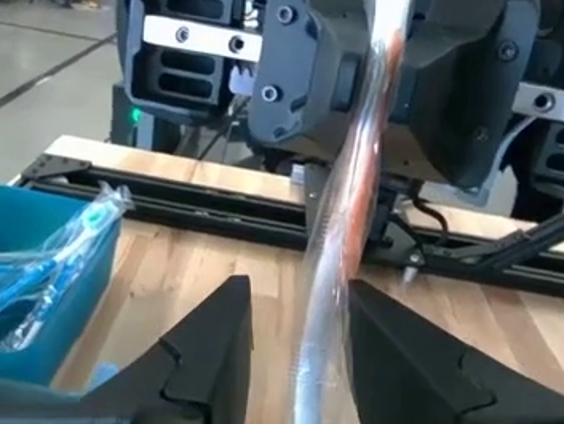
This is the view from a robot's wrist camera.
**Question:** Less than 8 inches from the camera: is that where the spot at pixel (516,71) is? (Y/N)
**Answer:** Y.

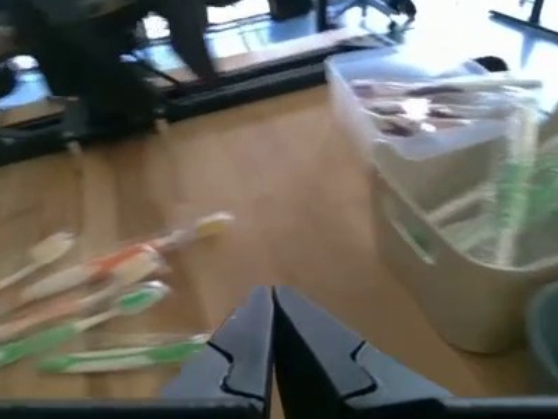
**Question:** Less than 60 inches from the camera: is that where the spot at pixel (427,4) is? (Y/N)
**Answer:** N.

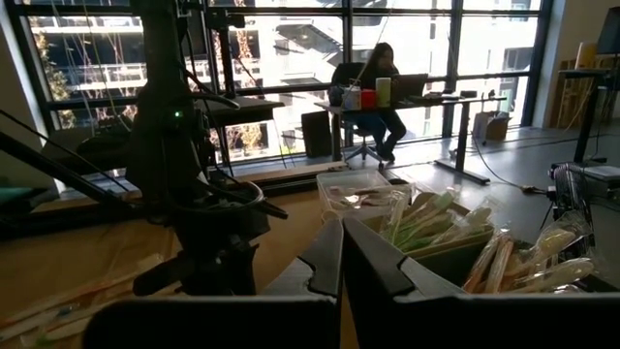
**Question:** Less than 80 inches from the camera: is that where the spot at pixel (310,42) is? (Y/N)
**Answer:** N.

